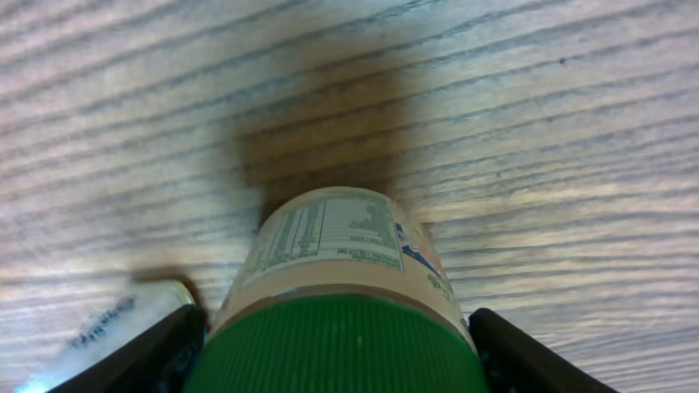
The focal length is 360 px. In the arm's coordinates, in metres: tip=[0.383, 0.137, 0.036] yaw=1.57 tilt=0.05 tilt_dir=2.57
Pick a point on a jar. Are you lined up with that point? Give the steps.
Jar: pixel (327, 246)
Going straight down, the gripper lands at: (343, 245)
Error right in the image ≈ -0.005 m
Error up in the image ≈ 0.027 m
Image right, in the arm's axes = (cos(yaw), sin(yaw)) = (cos(1.57), sin(1.57)) = (0.001, 1.000)
Image up, in the arm's axes = (-sin(yaw), cos(yaw)) = (-1.000, 0.001)
Move = error right × image right + error up × image up = -0.005 × (0.001, 1.000) + 0.027 × (-1.000, 0.001) = (-0.027, -0.005) m
Target = tip + move = (0.383, 0.137) + (-0.027, -0.005) = (0.356, 0.132) m
Length of the move = √((-0.027)² + (-0.005)²) = 0.027 m
Lined up (within 0.02 m)? 0.027 ≥ 0.02, so no
